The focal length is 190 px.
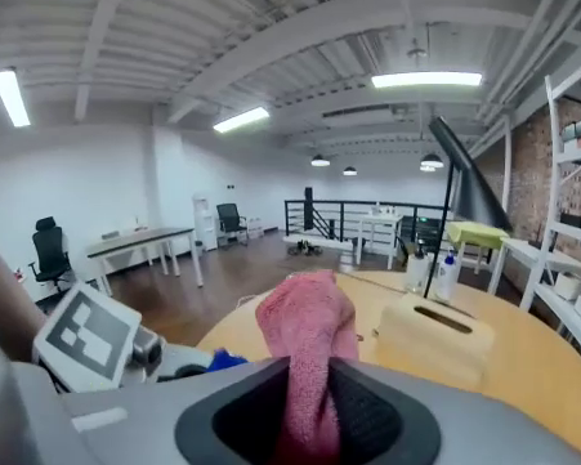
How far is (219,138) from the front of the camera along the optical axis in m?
4.269

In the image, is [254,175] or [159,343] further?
[254,175]

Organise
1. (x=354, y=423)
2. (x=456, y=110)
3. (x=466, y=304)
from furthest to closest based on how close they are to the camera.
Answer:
(x=456, y=110)
(x=466, y=304)
(x=354, y=423)

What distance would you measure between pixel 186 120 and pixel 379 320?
4.730 m

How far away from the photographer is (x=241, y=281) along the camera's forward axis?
2.513 m

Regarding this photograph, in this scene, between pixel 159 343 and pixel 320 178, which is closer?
pixel 159 343

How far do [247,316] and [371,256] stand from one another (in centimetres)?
299.9

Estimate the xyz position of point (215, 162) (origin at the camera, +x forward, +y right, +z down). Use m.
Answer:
(4.260, -1.666, -1.567)

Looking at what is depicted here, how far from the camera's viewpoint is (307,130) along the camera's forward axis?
5088 mm

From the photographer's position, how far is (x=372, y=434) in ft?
0.160

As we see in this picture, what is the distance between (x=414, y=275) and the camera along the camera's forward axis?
0.556 meters

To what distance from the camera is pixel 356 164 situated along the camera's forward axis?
5.555 meters

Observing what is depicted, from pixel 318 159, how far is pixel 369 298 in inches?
204.85

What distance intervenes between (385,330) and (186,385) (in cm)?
42.2

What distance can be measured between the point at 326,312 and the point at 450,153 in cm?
49.5

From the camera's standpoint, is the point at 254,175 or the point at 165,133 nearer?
the point at 165,133

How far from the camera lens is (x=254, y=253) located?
12.331 ft

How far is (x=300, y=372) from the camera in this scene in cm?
8.3

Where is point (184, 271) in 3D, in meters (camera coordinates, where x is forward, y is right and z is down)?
(3.000, -1.742, 0.587)

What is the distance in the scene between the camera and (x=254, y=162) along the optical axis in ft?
16.485

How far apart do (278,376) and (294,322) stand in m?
0.031

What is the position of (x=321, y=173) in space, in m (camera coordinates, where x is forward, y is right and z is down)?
(6.146, 0.955, -1.906)

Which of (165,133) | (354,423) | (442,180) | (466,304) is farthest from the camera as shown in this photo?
(442,180)
